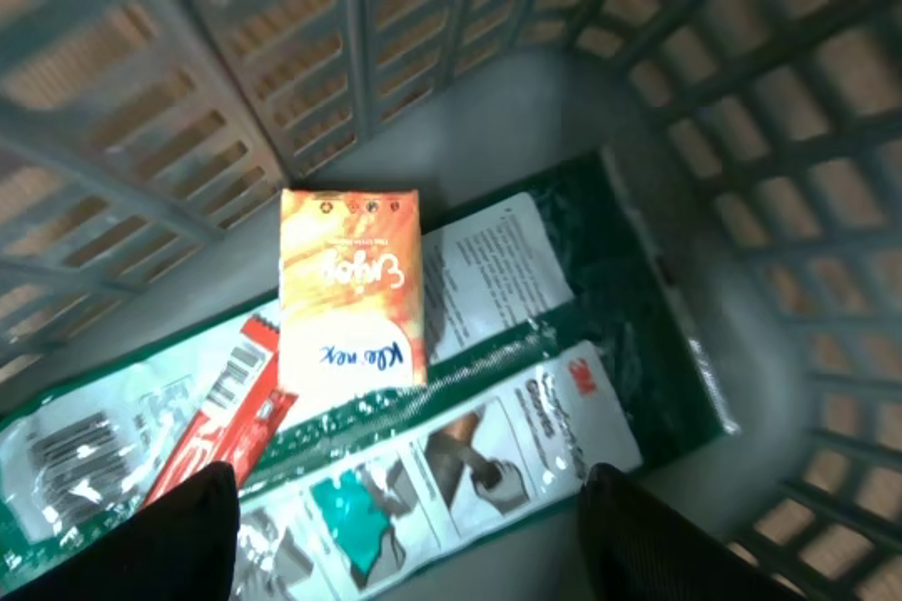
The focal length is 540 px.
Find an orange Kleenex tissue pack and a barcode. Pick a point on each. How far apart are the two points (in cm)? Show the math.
Orange Kleenex tissue pack: pixel (351, 292), depth: about 19.2 cm
Barcode: pixel (76, 456), depth: about 21.2 cm
Gap across the image: about 12.8 cm
Depth gap = 21.2 - 19.2 = 2.0 cm
Straight-line distance = sqrt(gap across the image^2 + depth gap^2) = sqrt(12.8^2 + 2.0^2) = 13.0 cm
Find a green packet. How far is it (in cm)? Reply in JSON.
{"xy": [543, 286], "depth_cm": 23.0}
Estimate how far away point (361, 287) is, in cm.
19.3
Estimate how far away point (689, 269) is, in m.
0.238
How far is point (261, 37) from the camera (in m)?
0.115
